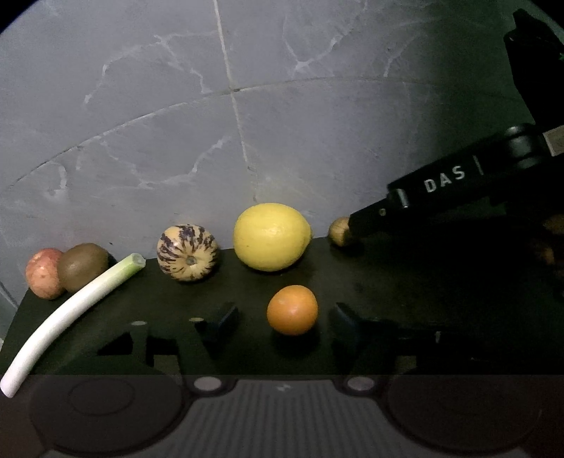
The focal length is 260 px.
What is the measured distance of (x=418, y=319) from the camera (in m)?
0.173

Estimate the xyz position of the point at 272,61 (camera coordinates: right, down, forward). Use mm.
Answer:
(-9, -125, 149)

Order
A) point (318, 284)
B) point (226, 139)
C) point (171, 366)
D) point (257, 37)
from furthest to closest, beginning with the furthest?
point (318, 284) > point (226, 139) > point (171, 366) > point (257, 37)

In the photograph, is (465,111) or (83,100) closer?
(83,100)

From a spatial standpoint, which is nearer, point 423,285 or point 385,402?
point 385,402

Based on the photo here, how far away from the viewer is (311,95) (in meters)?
0.168

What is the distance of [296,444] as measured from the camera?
39 millimetres

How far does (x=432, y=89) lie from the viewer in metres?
0.160

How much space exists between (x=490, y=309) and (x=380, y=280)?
10.3 cm

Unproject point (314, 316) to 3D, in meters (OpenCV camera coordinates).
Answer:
(0.019, 0.048, 0.165)

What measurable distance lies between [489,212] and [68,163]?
0.462 metres

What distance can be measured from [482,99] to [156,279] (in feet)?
1.178

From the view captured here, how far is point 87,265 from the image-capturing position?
0.700 ft

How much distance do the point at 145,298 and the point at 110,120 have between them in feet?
0.541

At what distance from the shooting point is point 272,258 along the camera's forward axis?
0.647 feet

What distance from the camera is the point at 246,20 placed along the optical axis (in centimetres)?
12.7

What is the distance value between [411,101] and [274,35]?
0.117 metres

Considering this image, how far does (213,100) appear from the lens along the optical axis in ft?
0.543

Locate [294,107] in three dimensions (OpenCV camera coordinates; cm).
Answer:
(0.6, -9.9, 17.4)

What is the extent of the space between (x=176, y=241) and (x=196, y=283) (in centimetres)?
5.0

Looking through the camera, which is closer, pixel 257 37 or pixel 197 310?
pixel 257 37

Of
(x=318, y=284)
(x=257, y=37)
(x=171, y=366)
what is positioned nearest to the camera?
(x=257, y=37)

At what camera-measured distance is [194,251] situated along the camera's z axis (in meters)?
0.203
